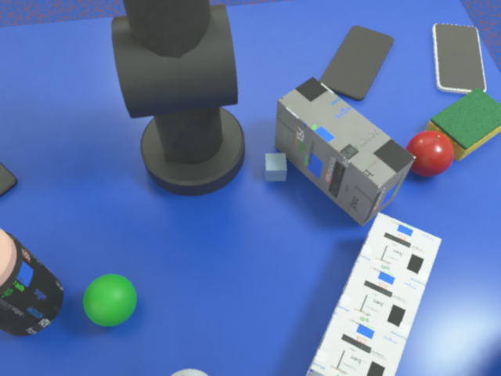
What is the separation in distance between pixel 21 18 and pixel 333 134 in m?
2.10

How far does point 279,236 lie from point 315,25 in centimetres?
39.8

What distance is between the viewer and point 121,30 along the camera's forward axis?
458 millimetres

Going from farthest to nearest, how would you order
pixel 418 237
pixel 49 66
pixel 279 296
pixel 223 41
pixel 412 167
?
1. pixel 49 66
2. pixel 412 167
3. pixel 279 296
4. pixel 418 237
5. pixel 223 41

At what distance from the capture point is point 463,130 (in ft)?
2.07

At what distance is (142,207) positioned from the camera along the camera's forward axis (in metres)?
0.61

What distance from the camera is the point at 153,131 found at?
63.2 cm

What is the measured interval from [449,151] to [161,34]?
384mm

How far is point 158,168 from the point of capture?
60.1 cm

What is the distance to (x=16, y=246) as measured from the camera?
452 mm

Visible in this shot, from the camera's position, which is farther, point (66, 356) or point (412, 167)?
point (412, 167)

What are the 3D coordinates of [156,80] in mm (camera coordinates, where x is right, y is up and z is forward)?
(-92, 106, 460)

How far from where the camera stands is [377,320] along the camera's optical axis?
0.47 meters

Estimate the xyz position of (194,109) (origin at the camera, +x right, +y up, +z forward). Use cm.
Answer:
(-6.0, 8.5, 50.3)

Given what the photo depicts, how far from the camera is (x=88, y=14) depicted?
2157 mm

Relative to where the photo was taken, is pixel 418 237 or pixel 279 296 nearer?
pixel 418 237

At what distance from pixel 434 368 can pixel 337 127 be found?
0.29 meters
